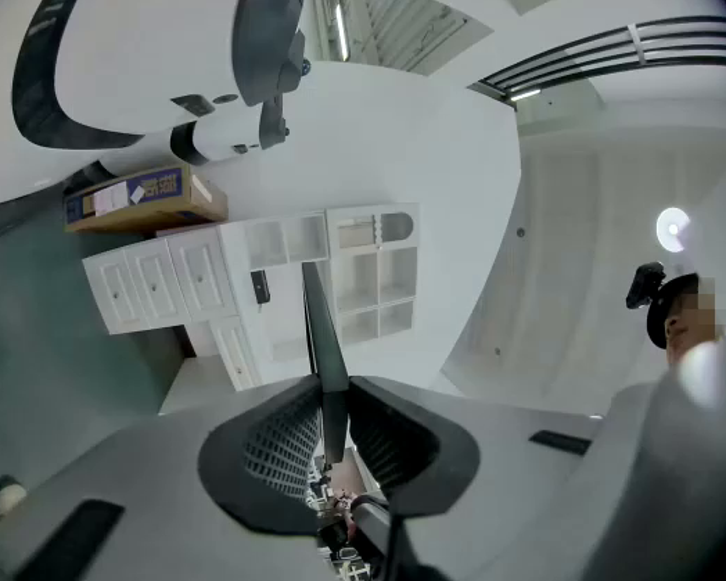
is point column 363, row 89 more distant from the lens than point column 511, row 369
Answer yes or no.
No.
Guess how far point column 439, row 171 is from the lens. In m, please. No need to be exact. Number only.
1.5
Point column 446, row 133 from point column 413, row 311, distance in m? No need to be exact. Number only.
1.5
So how much further back is point column 506, row 183 than point column 413, row 311, then in m? No need to be exact. Number only.
0.3
Can you tell how far point column 446, row 133 is from the camera in m? No need to be exact. Number only.
1.4
